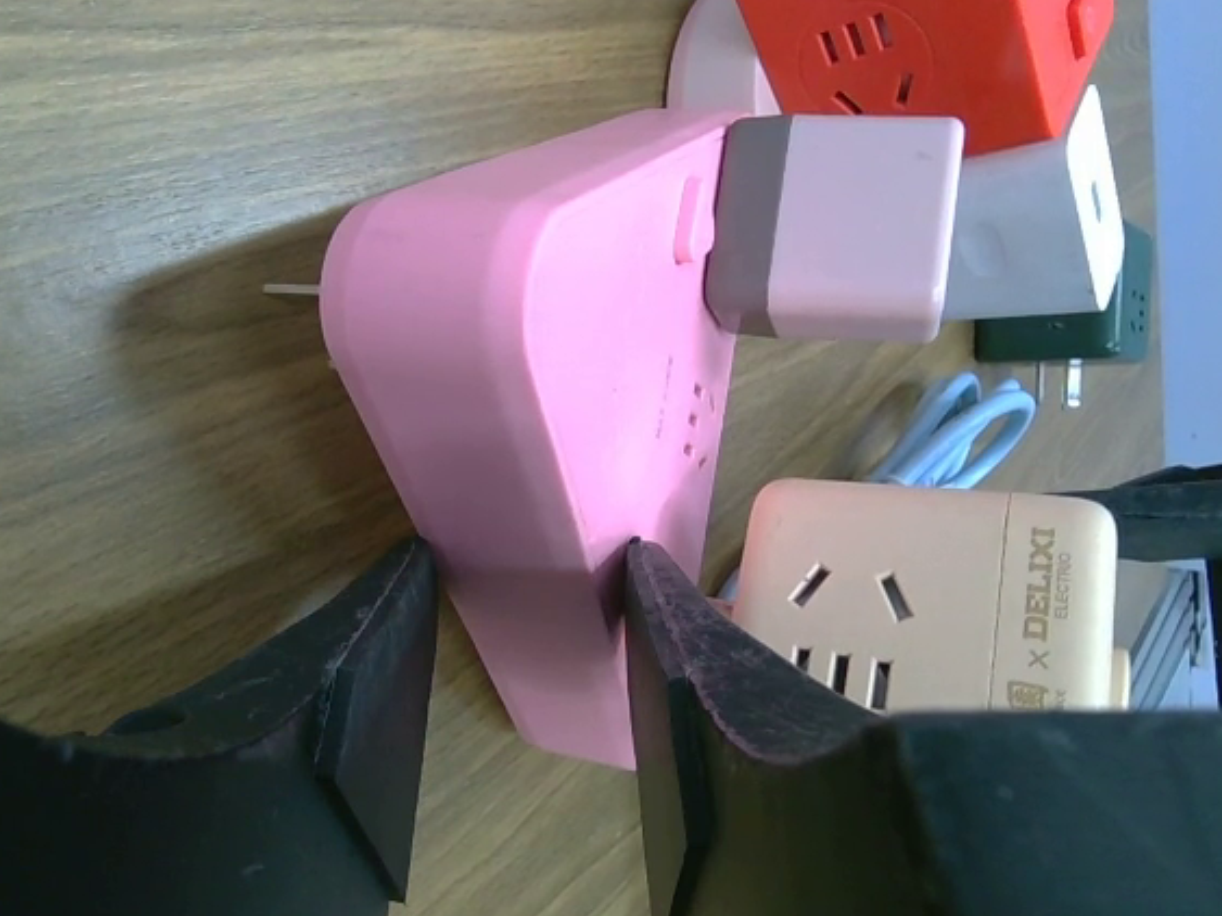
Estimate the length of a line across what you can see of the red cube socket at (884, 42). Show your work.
Real size ≈ 7.8 cm
Edges: (754, 42), (1101, 42)
Size in pixels = 1101 - 754 = 347 px
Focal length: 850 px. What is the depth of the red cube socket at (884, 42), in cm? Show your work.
Distance from the camera = focal length * real size / size in pixels = 850 * 7.8 / 347 = 19.1 cm
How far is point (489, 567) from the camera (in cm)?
14.0
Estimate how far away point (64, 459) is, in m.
0.132
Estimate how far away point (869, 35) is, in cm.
18.9
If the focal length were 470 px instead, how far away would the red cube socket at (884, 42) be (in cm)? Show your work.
Distance from the camera = focal length * real size / size in pixels = 470 * 7.8 / 347 = 10.6 cm
